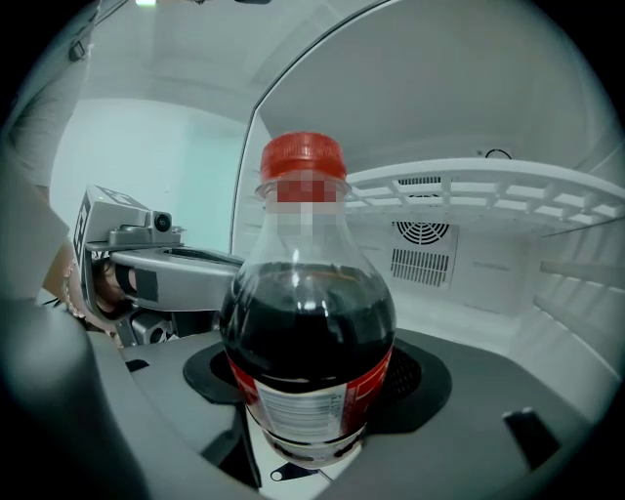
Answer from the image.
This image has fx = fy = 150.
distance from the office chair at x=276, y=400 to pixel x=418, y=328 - office chair not visible
the dark cola bottle at x=308, y=331 depth value - 6 cm
the fan vent at x=425, y=235 z distance from camera - 19 cm
